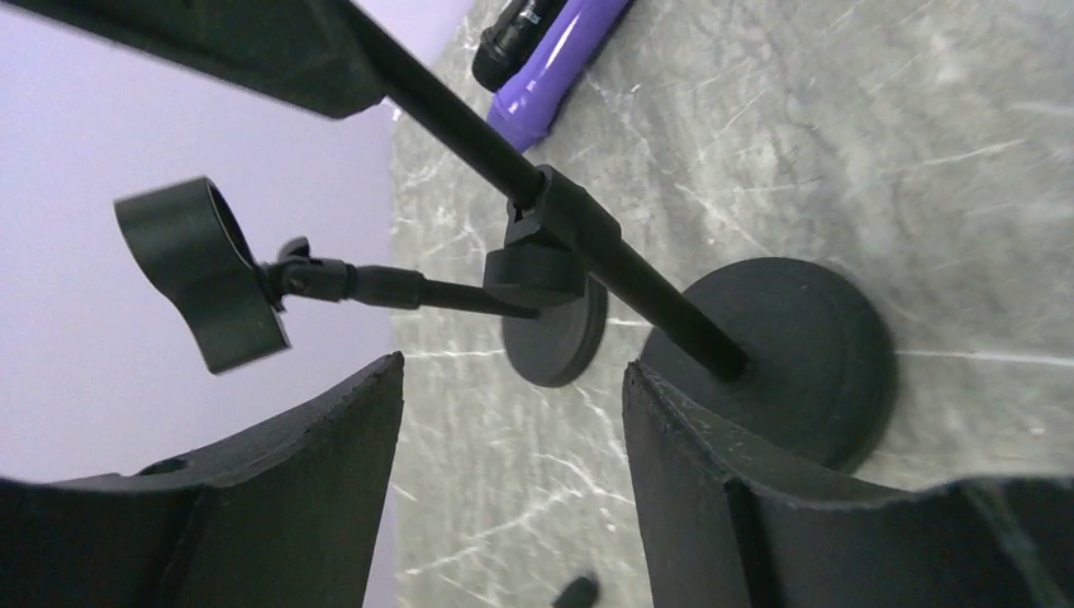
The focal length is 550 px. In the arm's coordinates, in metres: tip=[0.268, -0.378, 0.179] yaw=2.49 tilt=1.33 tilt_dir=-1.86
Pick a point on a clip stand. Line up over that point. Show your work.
Clip stand: pixel (226, 291)
Going straight down, the gripper lands at: (777, 398)
Offset right in the image: about -0.178 m
Offset up in the image: about 0.053 m
Image right, in the arm's axes = (cos(yaw), sin(yaw)) = (cos(2.49), sin(2.49)) = (-0.795, 0.606)
Image up, in the arm's axes = (-sin(yaw), cos(yaw)) = (-0.606, -0.795)
Move = offset right * image right + offset up * image up = -0.178 * (-0.795, 0.606) + 0.053 * (-0.606, -0.795) = (0.109, -0.150) m
Goal = tip + move = (0.268, -0.378) + (0.109, -0.150) = (0.377, -0.528) m
Distance to move = sqrt(0.109^2 + (-0.150)^2) = 0.185 m
Lined up before moving (within 0.02 m)? 0.185 >= 0.02, so no
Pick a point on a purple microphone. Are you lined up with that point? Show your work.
Purple microphone: pixel (527, 100)
Going straight down, the gripper lands at: (777, 398)
Offset right in the image: about -0.171 m
Offset up in the image: about 0.229 m
Image right, in the arm's axes = (cos(yaw), sin(yaw)) = (cos(2.49), sin(2.49)) = (-0.795, 0.606)
Image up, in the arm's axes = (-sin(yaw), cos(yaw)) = (-0.606, -0.795)
Move = offset right * image right + offset up * image up = -0.171 * (-0.795, 0.606) + 0.229 * (-0.606, -0.795) = (-0.003, -0.286) m
Goal = tip + move = (0.268, -0.378) + (-0.003, -0.286) = (0.265, -0.664) m
Distance to move = sqrt((-0.003)^2 + (-0.286)^2) = 0.286 m
Lined up (within 0.02 m)? 0.286 >= 0.02, so no
